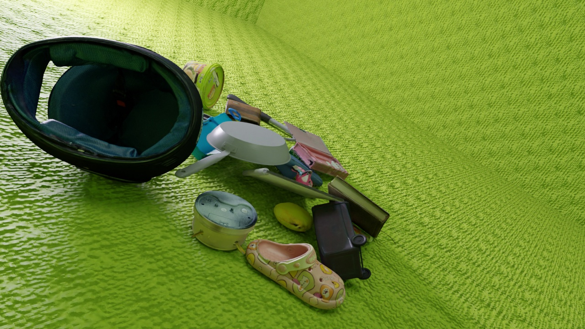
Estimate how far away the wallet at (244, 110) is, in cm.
137.8
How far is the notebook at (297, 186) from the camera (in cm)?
95.0
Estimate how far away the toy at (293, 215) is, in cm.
93.2
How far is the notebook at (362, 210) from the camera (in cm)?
97.9
